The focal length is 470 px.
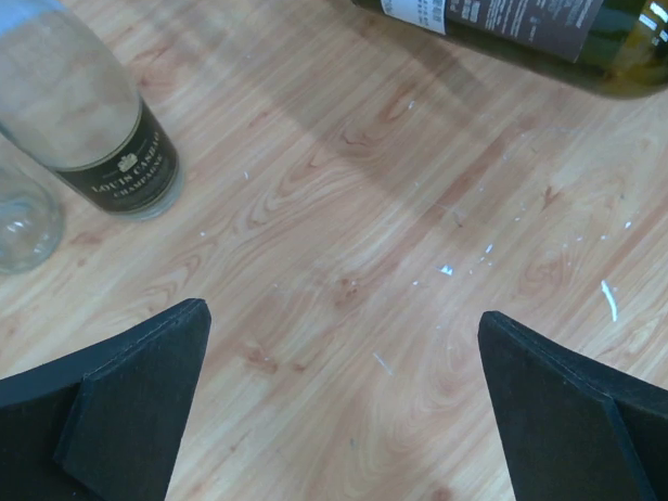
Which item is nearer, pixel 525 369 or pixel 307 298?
pixel 525 369

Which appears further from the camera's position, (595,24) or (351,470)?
(351,470)

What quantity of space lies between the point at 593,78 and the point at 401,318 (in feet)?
0.704

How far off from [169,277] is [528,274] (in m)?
0.299

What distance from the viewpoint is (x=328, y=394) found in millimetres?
361

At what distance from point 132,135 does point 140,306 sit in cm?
14.4

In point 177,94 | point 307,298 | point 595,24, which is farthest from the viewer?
point 177,94

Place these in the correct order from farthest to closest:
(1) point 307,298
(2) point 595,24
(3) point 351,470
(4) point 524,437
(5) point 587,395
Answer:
(1) point 307,298 → (3) point 351,470 → (2) point 595,24 → (4) point 524,437 → (5) point 587,395

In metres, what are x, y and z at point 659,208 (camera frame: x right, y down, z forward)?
(0.287, -0.037, 0.402)

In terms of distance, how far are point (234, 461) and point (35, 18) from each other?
0.999 feet

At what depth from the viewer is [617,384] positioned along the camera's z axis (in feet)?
0.283

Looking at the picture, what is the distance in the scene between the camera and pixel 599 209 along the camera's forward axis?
40.3cm

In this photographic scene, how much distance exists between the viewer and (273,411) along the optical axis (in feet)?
1.174

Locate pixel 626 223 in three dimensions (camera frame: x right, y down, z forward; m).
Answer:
(0.254, -0.023, 0.399)

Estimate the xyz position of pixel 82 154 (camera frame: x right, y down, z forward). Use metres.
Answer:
(-0.156, -0.059, 0.293)

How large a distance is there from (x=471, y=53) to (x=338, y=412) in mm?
354

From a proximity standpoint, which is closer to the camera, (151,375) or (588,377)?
(588,377)

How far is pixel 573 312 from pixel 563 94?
20.8 cm

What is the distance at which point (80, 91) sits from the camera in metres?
0.268

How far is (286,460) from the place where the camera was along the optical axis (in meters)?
0.348

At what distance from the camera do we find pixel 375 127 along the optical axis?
1.407ft

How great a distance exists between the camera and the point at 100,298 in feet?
1.265

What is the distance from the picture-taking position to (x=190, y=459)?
0.349m
